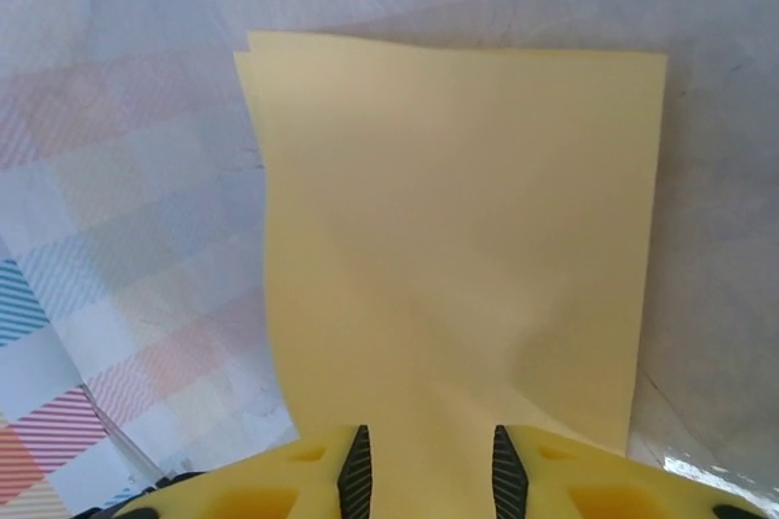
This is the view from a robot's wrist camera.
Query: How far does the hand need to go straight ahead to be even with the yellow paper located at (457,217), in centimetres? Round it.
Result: 2 centimetres.
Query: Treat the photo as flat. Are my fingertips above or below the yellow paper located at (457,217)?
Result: Below.
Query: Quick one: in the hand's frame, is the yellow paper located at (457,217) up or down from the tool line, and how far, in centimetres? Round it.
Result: 4 centimetres up.
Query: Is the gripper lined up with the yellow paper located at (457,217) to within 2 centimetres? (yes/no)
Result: No.
